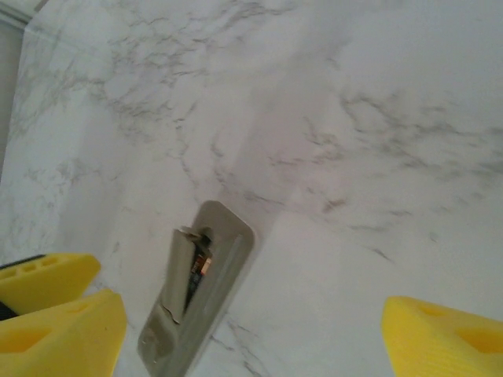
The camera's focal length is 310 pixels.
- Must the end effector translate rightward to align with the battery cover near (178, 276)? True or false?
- false
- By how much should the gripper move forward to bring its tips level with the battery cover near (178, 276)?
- 8.5 centimetres
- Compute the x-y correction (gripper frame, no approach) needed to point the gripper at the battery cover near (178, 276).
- left: 4.8 centimetres; down: 5.9 centimetres
